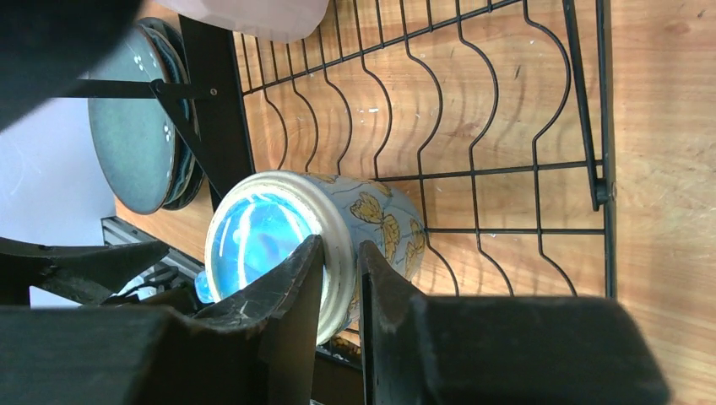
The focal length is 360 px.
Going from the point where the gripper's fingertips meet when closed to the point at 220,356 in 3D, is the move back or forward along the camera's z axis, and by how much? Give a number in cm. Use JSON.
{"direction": "back", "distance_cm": 10.1}

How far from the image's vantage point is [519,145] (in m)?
0.222

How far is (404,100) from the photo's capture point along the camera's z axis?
0.263 metres

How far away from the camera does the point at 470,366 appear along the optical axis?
3.0cm

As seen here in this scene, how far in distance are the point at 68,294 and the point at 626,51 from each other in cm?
39.9

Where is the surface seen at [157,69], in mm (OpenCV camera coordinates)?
(-202, -135, 369)

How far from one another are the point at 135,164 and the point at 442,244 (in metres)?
0.386

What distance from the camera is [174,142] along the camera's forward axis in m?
0.353

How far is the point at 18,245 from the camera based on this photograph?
25.4 cm

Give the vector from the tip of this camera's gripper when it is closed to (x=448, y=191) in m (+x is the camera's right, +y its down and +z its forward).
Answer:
(0.072, -0.025, 0.105)

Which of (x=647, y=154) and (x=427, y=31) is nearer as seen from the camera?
(x=647, y=154)

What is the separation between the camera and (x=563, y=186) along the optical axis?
21.1 cm

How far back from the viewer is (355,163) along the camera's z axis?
0.978 ft

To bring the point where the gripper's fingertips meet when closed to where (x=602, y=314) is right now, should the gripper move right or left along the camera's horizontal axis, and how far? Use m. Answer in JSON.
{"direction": "right", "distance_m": 0.029}

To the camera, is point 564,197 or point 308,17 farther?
point 308,17

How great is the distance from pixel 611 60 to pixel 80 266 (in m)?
0.374

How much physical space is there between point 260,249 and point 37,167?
61.2cm

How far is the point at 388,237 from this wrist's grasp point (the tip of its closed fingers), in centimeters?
4.0

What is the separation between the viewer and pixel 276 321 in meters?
0.071

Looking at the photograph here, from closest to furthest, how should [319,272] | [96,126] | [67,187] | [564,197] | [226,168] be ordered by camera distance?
[319,272], [564,197], [226,168], [96,126], [67,187]

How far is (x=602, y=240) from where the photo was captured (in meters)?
0.204

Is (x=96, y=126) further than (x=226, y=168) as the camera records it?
Yes

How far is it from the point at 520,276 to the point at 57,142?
2.272 feet

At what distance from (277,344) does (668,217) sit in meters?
0.212

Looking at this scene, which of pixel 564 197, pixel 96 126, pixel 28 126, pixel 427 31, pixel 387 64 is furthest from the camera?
pixel 28 126

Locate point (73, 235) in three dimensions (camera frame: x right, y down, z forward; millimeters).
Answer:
(-495, 62, 631)

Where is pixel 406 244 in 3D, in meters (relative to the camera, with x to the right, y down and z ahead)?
(0.030, 0.025, 0.206)
